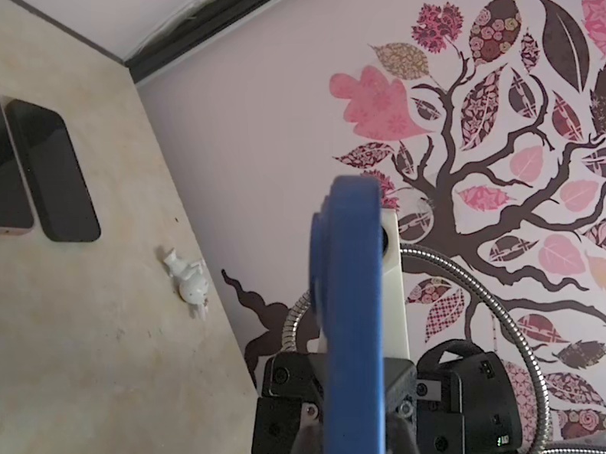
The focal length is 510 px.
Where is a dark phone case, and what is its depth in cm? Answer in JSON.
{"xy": [17, 112], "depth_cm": 51.9}
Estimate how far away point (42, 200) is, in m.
0.495
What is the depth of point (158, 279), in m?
0.640
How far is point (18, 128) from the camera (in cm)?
51.1
